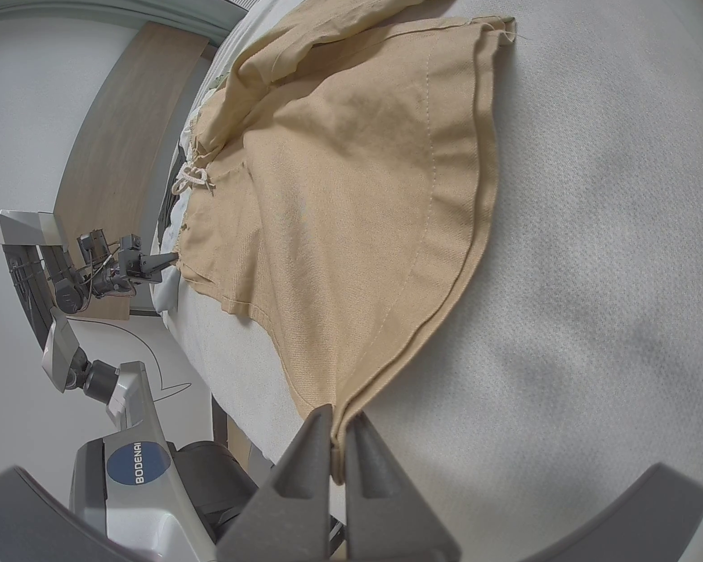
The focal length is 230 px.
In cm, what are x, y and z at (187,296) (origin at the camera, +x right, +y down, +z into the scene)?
(-29.5, 2.7, 36.0)

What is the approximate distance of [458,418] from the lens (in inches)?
3.17

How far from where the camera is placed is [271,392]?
163 mm

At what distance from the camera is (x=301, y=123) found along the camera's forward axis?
15.2 cm

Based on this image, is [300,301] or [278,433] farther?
[278,433]

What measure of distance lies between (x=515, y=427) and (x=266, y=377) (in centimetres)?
16.6

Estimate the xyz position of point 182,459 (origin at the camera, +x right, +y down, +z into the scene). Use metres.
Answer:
(-0.221, 0.238, 0.212)

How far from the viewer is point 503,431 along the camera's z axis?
6.8cm

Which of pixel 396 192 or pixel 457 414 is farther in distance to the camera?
pixel 396 192

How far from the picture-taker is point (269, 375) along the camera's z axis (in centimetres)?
16.6

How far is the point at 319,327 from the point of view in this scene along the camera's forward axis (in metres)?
0.13

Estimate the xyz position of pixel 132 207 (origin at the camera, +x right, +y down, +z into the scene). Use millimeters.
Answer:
(-891, -309, 690)

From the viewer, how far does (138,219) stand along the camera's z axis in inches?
28.14

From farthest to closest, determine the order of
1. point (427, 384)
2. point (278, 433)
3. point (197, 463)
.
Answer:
point (197, 463) > point (278, 433) > point (427, 384)

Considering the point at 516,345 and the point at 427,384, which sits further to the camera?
the point at 427,384

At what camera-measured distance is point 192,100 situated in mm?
808

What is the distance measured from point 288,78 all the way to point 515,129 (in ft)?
0.68

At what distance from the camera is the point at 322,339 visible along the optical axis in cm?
12.5

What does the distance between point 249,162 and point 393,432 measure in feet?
0.75

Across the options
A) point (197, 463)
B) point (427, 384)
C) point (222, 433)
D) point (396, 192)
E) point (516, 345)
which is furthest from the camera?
point (222, 433)

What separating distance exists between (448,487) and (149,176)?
1.23 m

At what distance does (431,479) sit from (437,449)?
0.054 feet
